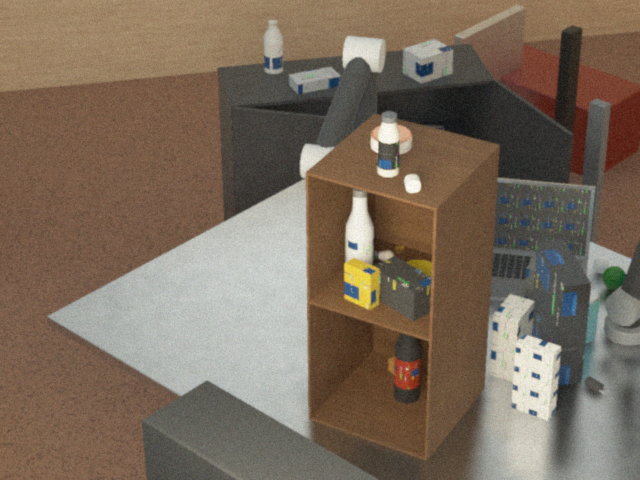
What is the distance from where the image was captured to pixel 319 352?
3480mm

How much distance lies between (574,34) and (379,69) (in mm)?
1955

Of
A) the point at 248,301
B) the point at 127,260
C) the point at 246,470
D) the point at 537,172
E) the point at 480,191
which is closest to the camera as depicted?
the point at 246,470

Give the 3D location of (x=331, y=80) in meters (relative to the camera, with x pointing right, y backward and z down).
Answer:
(0.037, -5.080, -0.513)

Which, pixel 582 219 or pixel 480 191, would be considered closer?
pixel 480 191

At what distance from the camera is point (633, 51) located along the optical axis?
7.348m

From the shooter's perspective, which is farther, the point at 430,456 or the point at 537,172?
the point at 537,172

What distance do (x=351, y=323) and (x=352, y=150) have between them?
48.8 centimetres

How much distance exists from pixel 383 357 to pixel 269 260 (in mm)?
522

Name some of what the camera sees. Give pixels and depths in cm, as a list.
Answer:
- bottle [407, 369]: 352.2 cm
- ball [613, 277]: 393.8 cm

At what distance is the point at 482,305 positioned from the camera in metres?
3.464

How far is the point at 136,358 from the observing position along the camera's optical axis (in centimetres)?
373.6

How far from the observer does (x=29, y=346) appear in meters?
5.359

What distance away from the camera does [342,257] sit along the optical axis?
345.6 cm

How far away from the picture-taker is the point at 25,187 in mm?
6288

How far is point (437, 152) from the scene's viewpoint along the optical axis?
327.3 centimetres

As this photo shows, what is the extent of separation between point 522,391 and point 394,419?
0.293 metres

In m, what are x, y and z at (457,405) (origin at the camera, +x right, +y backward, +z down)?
(0.304, -3.491, 0.366)
